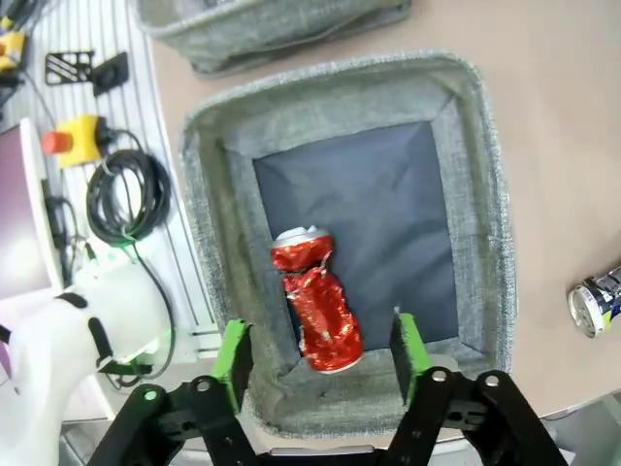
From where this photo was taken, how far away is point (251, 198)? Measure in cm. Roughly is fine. About 31 cm
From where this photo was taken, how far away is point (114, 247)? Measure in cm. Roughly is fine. About 49 cm
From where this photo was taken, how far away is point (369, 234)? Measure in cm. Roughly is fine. About 31 cm
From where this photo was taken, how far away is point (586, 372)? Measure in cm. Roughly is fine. About 30 cm
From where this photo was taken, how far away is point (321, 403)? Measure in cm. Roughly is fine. About 31 cm
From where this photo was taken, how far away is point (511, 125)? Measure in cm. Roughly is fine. About 27 cm
